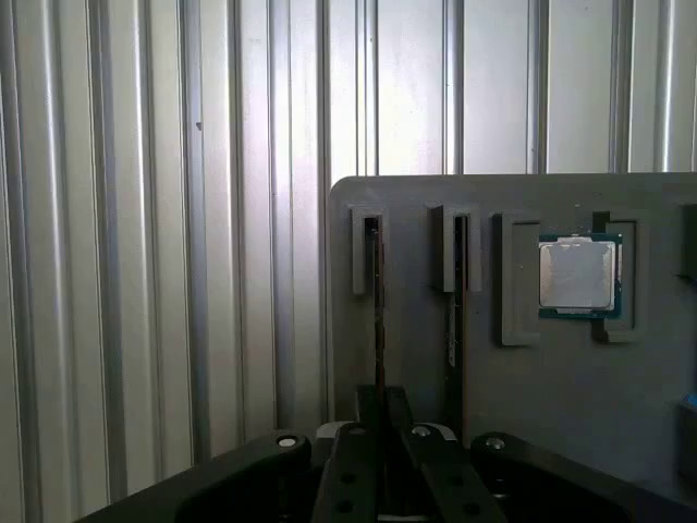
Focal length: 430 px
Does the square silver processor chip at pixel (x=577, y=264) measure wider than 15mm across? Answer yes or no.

Yes

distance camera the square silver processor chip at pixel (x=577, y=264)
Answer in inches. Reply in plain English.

The square silver processor chip at pixel (x=577, y=264) sits 7.2in from the camera.

